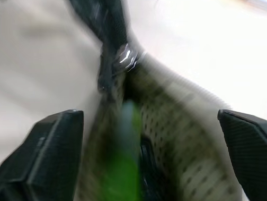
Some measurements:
depth from camera for the spot at pixel (260, 152) Answer: 71 millimeters
How far does the spot at pixel (138, 114) lie from the point of view of this shot? Answer: 188 millimeters
So is the spot at pixel (247, 179) further from the camera than 61 millimeters, would you say? True or false? Answer: true
For this image, determine the depth of the spot at pixel (232, 135). Answer: 90 millimeters
Of the spot at pixel (138, 114) and the spot at pixel (263, 122), which lies nearer to the camera? Answer: the spot at pixel (263, 122)
Report the depth value at the spot at pixel (50, 153). Answer: 61 millimeters
